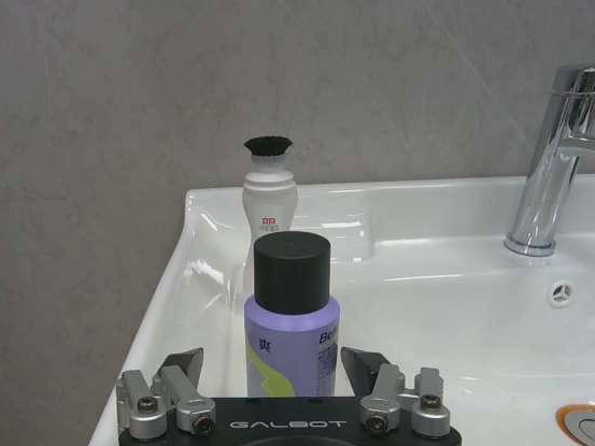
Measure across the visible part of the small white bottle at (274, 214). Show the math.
Physical size ≈ 3.6 cm
Edge pixels: (246, 214), (293, 214)
Size in the image = 293 - 246 = 47 px
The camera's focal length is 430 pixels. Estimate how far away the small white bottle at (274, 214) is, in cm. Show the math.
Depth = focal length × physical size / size in the image = 430 × 3.6 / 47 = 32.9 cm
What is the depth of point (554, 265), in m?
0.45
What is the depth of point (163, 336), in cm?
28.4
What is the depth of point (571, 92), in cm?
39.8
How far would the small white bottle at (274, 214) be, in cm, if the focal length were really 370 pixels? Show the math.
Depth = focal length × physical size / size in the image = 370 × 3.6 / 47 = 28.3 cm
